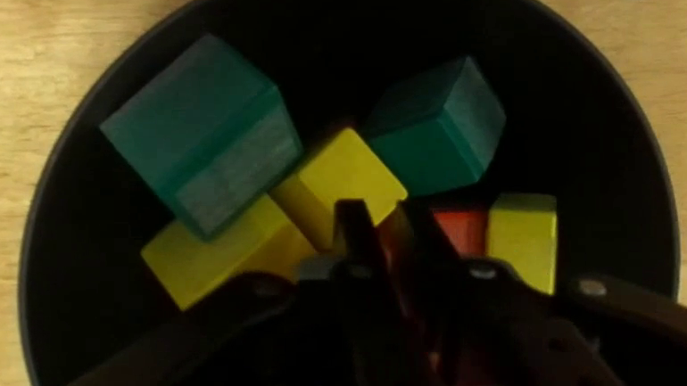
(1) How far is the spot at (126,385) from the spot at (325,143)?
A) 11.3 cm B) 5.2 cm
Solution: A
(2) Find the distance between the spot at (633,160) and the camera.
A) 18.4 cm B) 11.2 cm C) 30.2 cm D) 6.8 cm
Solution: A
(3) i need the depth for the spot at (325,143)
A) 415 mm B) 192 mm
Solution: B
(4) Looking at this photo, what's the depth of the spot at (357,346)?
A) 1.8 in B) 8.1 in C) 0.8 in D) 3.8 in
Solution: D
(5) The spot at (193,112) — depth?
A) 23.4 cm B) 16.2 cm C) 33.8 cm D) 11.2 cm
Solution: B
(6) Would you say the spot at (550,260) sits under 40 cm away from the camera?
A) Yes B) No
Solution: A
